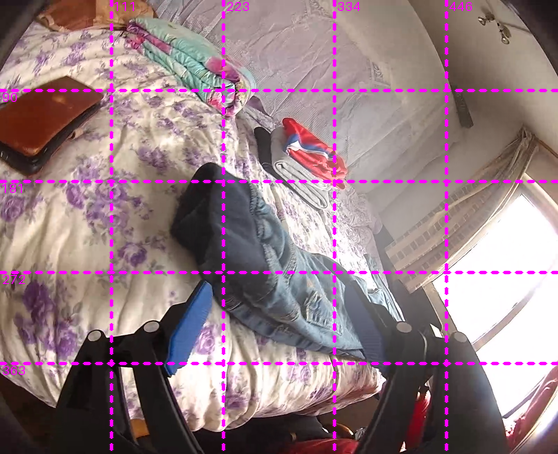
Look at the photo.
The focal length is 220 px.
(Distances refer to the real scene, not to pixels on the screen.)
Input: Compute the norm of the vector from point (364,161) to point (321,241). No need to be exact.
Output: 29 inches
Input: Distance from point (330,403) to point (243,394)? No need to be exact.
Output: 8 inches
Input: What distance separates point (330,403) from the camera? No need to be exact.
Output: 9 inches
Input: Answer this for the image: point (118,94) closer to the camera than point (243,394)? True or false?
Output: False
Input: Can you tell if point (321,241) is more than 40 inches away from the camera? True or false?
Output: False
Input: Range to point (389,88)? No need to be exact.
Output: 32 inches
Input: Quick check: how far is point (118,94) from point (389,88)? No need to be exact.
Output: 45 inches
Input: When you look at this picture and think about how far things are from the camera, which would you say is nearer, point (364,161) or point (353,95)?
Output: Point (353,95)
